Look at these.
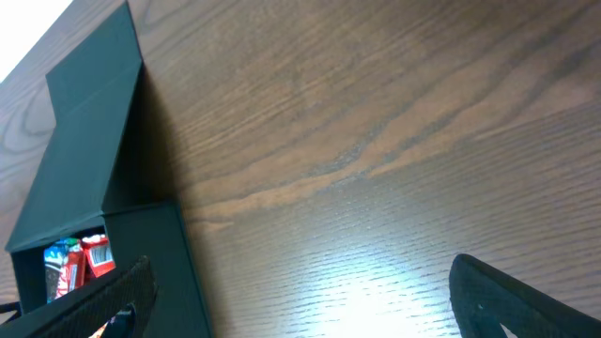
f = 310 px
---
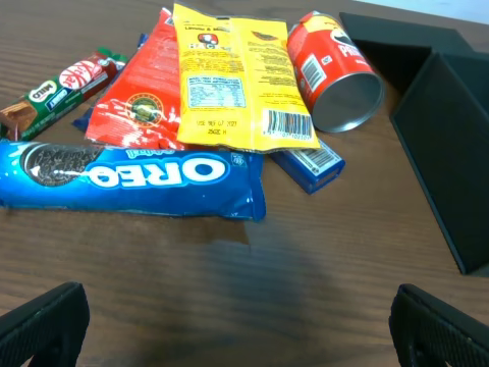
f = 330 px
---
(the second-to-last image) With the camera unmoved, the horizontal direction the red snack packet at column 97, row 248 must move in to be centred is right.
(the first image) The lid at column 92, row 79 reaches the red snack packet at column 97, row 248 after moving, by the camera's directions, 50 millimetres right, 202 millimetres down and 65 millimetres back.
